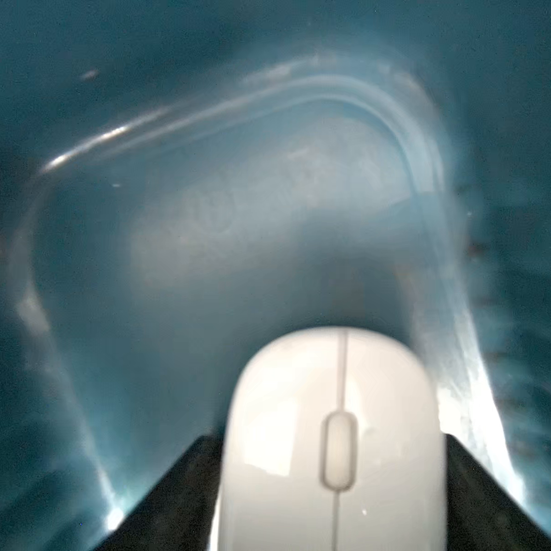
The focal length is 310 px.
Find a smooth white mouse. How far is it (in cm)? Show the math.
Location: (332, 475)
Endpoints: (225, 439), (443, 439)
Size in pixels = 443 - 225 = 218 px
True size: about 5.2 cm
Depth = focal length * true size / size in pixels = 310 * 5.2 / 218 = 7.4 cm
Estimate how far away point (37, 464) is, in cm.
9.3
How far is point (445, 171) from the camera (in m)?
0.086
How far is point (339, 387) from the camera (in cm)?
7.1
